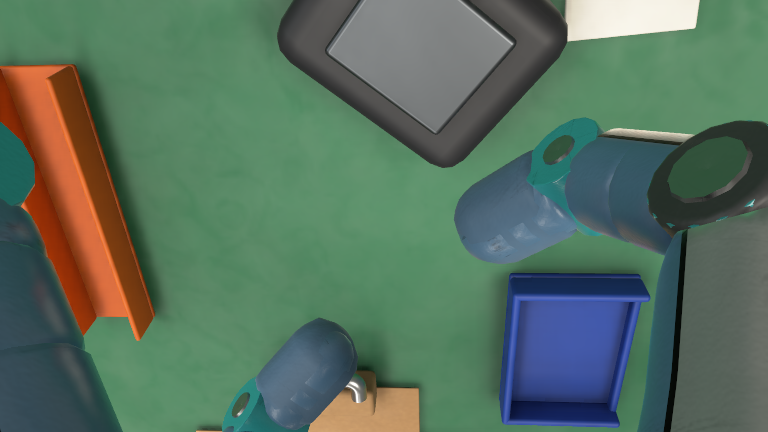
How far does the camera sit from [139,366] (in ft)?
1.613

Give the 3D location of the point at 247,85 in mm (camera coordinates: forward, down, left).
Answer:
(357, -80, 83)

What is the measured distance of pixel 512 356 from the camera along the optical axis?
419 mm

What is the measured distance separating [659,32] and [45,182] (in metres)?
0.398

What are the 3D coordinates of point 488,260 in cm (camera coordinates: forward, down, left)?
(10.2, 0.8, -1.8)

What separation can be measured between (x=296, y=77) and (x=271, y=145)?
0.162 feet

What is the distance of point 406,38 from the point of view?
270 mm

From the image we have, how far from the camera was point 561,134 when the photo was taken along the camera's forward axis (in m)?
0.093

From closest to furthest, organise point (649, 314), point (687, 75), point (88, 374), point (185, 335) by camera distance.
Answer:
point (88, 374) → point (687, 75) → point (649, 314) → point (185, 335)

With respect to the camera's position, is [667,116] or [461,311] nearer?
[667,116]

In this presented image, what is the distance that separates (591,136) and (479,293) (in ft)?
1.145

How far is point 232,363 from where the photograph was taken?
0.482 meters

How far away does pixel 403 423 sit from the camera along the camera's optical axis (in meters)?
0.497

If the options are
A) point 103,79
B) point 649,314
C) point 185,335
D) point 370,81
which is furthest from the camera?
point 185,335

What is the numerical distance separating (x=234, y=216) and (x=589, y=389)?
0.304 m

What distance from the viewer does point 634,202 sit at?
0.237 ft

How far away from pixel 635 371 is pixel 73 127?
433mm

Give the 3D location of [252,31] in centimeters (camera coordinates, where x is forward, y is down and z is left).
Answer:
(33.9, -10.7, 7.6)

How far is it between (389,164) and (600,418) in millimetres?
262

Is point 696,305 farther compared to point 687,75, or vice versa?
point 687,75

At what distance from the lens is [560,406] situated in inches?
18.28

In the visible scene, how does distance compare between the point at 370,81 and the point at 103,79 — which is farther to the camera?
the point at 103,79

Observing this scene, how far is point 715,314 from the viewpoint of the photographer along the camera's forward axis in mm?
52
